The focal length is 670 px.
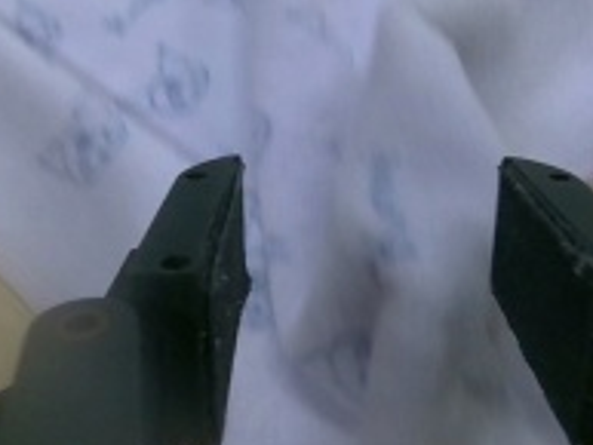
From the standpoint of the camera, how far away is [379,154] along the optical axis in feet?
0.48

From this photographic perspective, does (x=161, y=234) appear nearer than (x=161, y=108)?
Yes

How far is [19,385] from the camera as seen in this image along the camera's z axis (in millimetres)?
62

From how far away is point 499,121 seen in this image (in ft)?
0.60

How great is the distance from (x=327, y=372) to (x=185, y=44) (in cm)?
11.9

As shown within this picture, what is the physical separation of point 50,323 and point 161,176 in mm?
114

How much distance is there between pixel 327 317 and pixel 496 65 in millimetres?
88

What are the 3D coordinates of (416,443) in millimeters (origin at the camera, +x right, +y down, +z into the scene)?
(21, 38, 117)

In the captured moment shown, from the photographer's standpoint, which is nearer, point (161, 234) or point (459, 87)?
point (161, 234)

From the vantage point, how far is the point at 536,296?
3.47 inches

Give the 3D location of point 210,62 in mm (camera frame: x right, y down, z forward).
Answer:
(-27, -51, 211)

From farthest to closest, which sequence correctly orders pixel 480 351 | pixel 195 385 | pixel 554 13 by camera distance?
pixel 554 13, pixel 480 351, pixel 195 385

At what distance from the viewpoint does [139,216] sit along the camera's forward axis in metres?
0.18

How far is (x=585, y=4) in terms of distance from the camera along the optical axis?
19.6 cm

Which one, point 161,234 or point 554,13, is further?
point 554,13

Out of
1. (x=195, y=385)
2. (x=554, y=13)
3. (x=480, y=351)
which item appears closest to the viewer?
(x=195, y=385)

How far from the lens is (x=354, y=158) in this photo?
0.487 feet

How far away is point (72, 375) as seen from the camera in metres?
0.06

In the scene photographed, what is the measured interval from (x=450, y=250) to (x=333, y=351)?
0.134 feet

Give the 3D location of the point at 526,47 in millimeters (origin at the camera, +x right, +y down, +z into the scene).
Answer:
(67, -51, 190)

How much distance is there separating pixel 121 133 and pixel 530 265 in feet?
0.43

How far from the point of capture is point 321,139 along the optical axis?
18.5 cm

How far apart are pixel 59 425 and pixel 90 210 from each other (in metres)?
0.13
